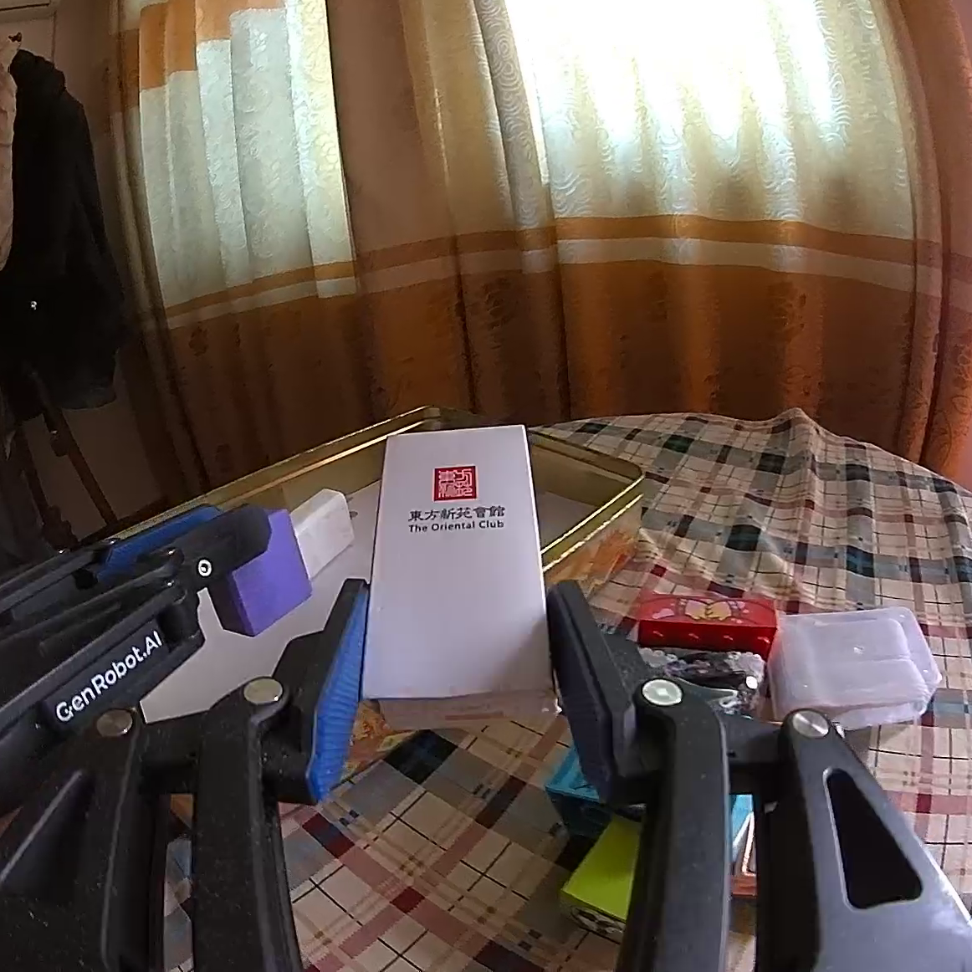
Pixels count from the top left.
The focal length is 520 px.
The true width of the white cardboard box at x=458, y=630 is 3.8 cm.
The estimated distance from the plaid cloth at x=435, y=860 to the white cardboard box at x=458, y=630 is 11.0 cm.
Along the camera's viewing axis, the plaid cloth at x=435, y=860 is 13.9 cm out.
